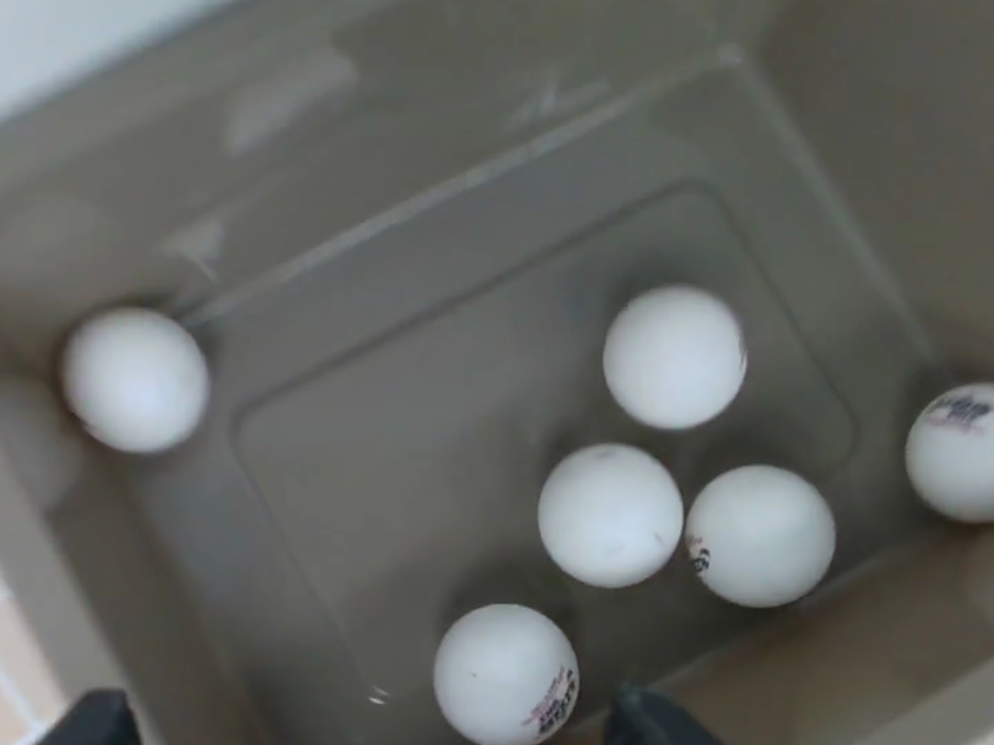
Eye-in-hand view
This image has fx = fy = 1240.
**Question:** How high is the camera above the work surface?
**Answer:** 369 millimetres

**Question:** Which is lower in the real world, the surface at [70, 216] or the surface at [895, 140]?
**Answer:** the surface at [895, 140]

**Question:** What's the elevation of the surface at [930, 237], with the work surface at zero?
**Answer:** 23 millimetres

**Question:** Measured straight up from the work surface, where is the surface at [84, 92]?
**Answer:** 104 millimetres

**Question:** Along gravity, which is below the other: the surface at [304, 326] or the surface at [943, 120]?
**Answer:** the surface at [304, 326]

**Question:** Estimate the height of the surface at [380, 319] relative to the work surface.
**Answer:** 0 millimetres

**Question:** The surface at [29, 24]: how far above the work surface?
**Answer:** 132 millimetres

